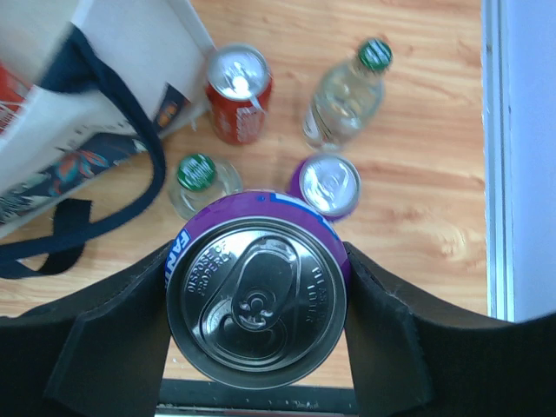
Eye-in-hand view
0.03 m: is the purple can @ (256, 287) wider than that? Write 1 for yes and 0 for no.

1

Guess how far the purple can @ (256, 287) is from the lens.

approximately 10.5 cm

